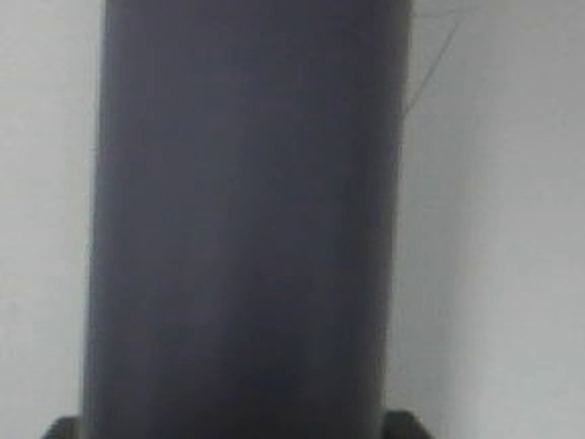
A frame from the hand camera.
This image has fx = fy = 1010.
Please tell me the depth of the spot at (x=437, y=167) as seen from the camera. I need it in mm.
223 millimeters.
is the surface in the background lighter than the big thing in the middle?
yes, it's lighter
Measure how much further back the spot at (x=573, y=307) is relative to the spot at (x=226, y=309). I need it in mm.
144 millimeters.
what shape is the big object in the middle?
it looks like a tall rectangle with fairly straight sides.
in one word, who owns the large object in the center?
unknown
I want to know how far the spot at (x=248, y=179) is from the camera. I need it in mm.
88 millimeters.
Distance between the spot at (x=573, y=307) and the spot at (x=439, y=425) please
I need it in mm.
40 millimeters.
